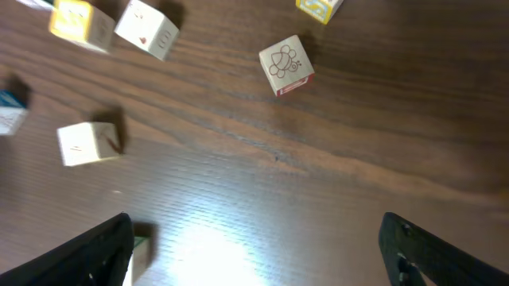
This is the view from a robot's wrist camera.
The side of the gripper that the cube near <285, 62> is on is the right.
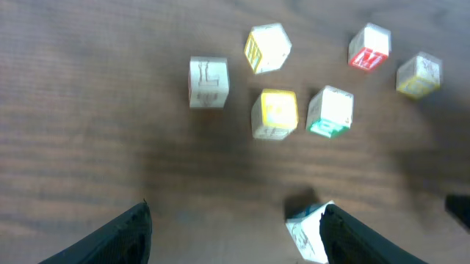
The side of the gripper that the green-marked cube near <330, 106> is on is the right.
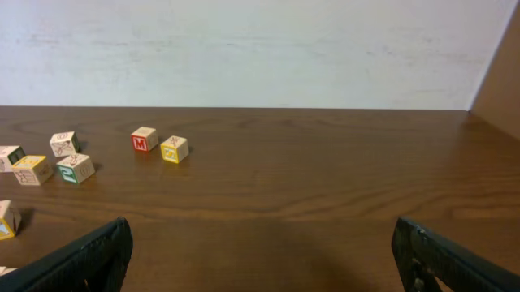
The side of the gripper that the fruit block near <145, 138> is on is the left.
